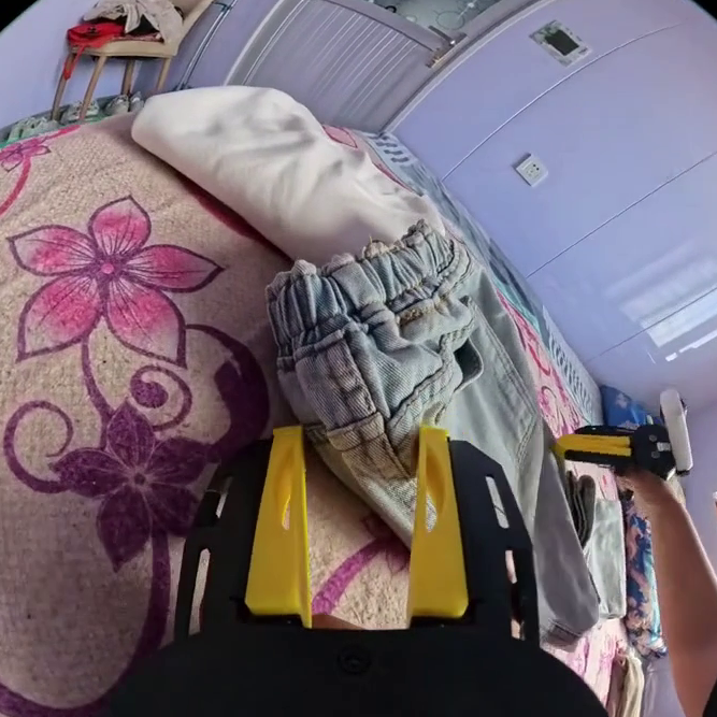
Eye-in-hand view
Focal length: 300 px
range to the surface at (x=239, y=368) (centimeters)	20.3
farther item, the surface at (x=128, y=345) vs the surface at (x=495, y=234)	surface at (x=495, y=234)
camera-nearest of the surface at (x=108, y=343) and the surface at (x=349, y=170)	surface at (x=108, y=343)
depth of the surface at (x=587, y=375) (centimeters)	143.1
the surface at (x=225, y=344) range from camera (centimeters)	20.5
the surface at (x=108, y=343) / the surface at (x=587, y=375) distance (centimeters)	193.3
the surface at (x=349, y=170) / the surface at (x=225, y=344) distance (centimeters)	26.2
